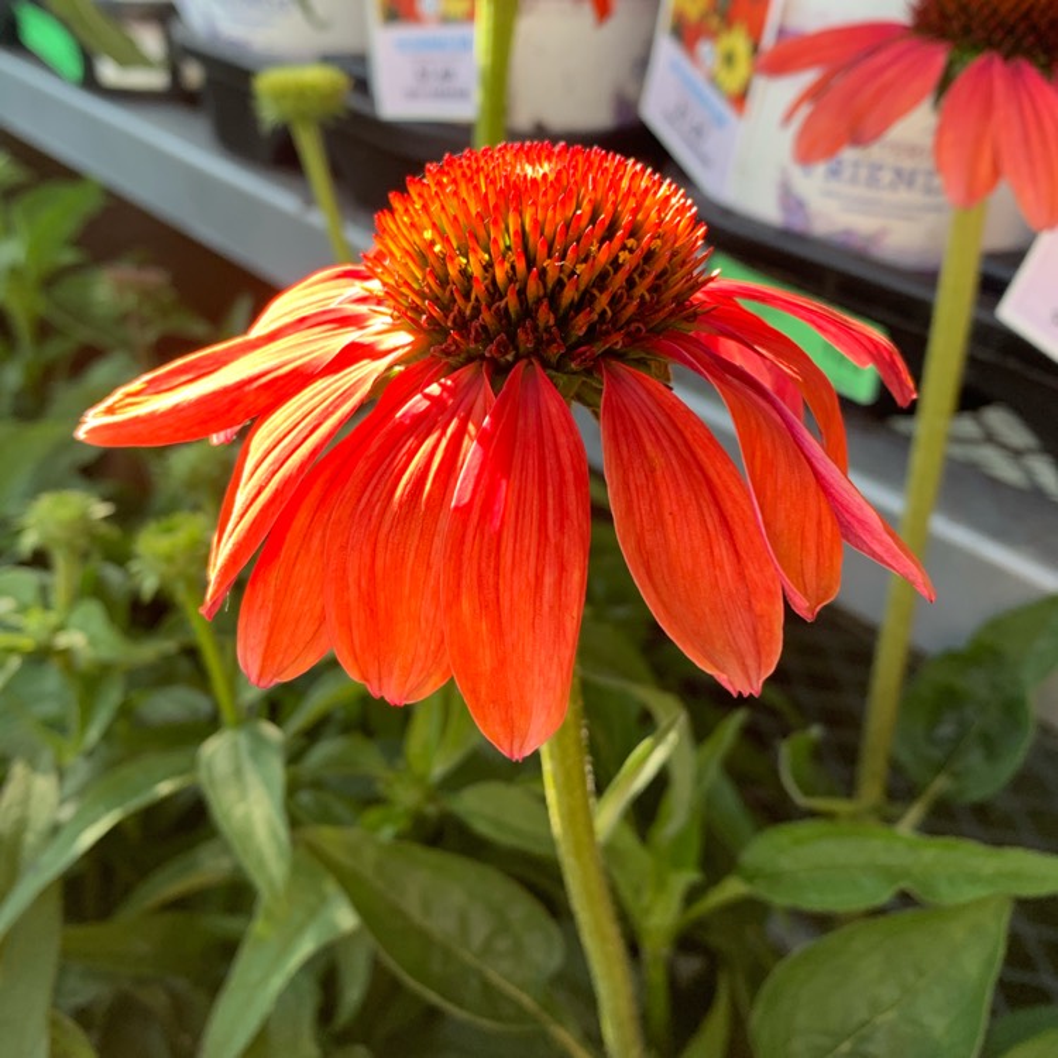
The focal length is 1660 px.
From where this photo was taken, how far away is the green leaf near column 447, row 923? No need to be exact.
It's 22 cm away.
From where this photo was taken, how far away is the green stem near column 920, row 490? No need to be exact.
It's 24 cm away.
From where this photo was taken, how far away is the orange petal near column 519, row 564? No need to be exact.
It's 16 cm away.
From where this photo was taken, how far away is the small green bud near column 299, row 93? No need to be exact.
It's 28 cm away.
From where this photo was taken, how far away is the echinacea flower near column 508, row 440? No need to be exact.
It's 17 cm away.
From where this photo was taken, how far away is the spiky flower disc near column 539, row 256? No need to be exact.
It's 18 cm away.
